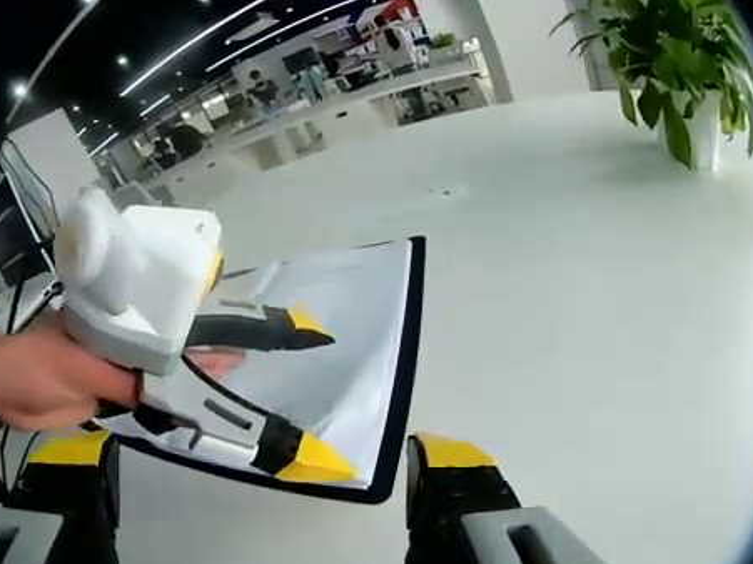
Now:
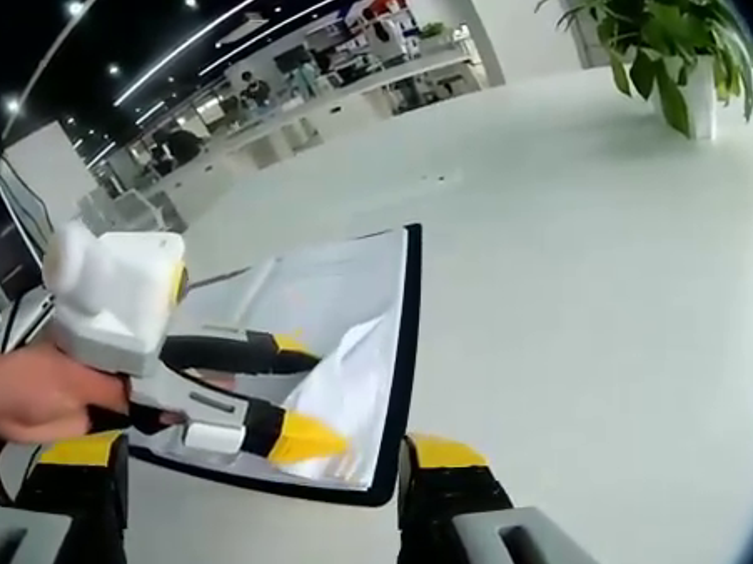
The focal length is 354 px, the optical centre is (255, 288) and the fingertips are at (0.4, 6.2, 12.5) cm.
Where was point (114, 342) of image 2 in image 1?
[135, 339]
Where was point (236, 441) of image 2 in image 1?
[248, 457]
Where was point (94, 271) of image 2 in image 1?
[119, 256]
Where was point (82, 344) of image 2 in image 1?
[98, 336]
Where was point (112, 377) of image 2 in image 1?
[126, 372]
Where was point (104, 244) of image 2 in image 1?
[130, 224]
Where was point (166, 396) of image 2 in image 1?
[179, 400]
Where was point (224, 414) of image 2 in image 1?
[239, 431]
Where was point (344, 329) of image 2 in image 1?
[348, 335]
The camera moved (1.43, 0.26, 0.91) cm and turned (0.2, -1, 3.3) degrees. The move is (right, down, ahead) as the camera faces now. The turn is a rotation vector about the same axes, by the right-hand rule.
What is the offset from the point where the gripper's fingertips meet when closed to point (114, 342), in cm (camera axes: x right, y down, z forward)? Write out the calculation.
Same point in image 1: (135, 339)
Lens distortion: too large to triangulate
Estimated depth ≈ 16.7 cm
Right of the camera ≈ -7.1 cm
Down from the camera ≈ 2.8 cm
Offset = (right, down, depth) − fingertips = (-7.1, 2.8, 16.7) − (0.4, 6.2, 12.5) = (-7.5, -3.4, 4.2) cm
Between the fingers? no
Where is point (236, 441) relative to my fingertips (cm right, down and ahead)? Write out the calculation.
Same point in image 1: (248, 457)
Lens distortion: small
Without the rotation = (248, 457) rotated by (-0.2, 1, -3.3) degrees = (264, 458)
Parallax in x = 264 − 236 = 28 px
Pixels from centre = 264 − 255 = 9 px
Depth = (focal length × move right − pixels from centre × move ahead) ÷ parallax = (354 × 1.43 − 9 × 0.91) ÷ 28 = (506.22 − 8.19) ÷ 28 = 498.03 ÷ 28 = 17.8 cm
Right of the camera ≈ -1.0 cm
Down from the camera ≈ 8.3 cm
Offset = (right, down, depth) − fingertips = (-1.0, 8.3, 17.8) − (0.4, 6.2, 12.5) = (-1.4, 2.1, 5.3) cm
Between the fingers? no
